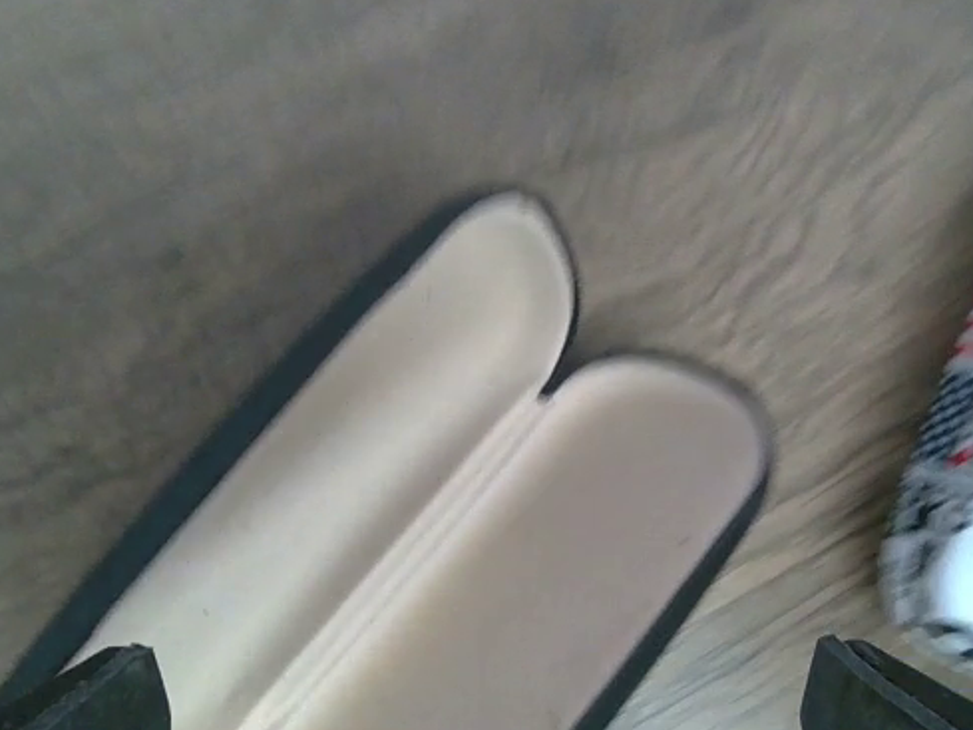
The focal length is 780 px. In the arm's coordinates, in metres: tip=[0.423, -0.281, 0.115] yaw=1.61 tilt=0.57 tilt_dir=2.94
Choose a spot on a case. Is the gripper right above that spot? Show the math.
Case: at (414, 575)
Spot straight below the gripper: (428, 595)
Gap right in the image ≈ -0.003 m
Gap up in the image ≈ 0.005 m
Image right, in the arm's axes = (cos(yaw), sin(yaw)) = (cos(1.61), sin(1.61)) = (-0.039, 0.999)
Image up, in the arm's axes = (-sin(yaw), cos(yaw)) = (-0.999, -0.039)
Move = gap right × image right + gap up × image up = -0.003 × (-0.039, 0.999) + 0.005 × (-0.999, -0.039) = (-0.005, -0.003) m
Target = tip + move = (0.423, -0.281) + (-0.005, -0.003) = (0.418, -0.284) m
Distance to move = √((-0.005)² + (-0.003)²) = 0.006 m
Lined up (within 0.02 m)? 0.006 < 0.02, so yes
